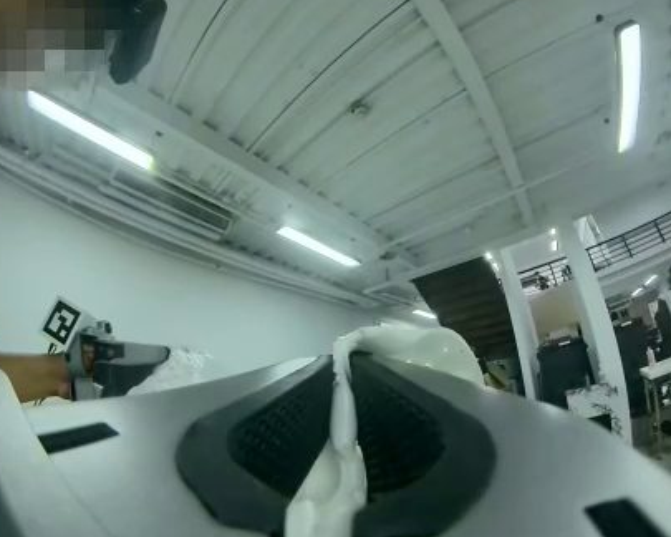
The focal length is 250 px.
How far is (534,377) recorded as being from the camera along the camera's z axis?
2.439m

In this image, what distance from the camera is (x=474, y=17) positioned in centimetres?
87.4

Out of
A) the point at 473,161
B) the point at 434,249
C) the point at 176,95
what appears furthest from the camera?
the point at 434,249

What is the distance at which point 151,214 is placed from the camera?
7.347ft

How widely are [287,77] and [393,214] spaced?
1837 mm

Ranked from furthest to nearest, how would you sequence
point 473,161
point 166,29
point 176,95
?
point 473,161
point 176,95
point 166,29

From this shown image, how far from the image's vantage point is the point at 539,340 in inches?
135.10

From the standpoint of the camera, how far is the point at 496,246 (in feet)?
9.529

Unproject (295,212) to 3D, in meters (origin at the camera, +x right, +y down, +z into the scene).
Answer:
(-0.451, -0.615, 2.739)

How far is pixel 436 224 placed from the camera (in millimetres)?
2579

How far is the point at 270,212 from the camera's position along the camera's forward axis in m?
2.748

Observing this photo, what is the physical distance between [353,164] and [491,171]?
135.4 centimetres

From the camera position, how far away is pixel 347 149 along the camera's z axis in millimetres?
1908

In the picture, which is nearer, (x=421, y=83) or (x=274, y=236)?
(x=421, y=83)

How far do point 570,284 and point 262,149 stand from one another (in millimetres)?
4630

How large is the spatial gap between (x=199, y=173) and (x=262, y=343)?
233.8cm

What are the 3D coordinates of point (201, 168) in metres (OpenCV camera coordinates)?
(-1.276, -0.906, 2.075)

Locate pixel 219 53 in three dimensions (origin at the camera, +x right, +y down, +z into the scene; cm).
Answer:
(-75.4, -131.0, 114.5)

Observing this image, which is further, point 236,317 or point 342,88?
point 236,317

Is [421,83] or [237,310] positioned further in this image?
[237,310]

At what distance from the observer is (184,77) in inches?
49.64

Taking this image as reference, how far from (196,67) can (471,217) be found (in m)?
3.122

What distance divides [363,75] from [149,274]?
297.3 cm
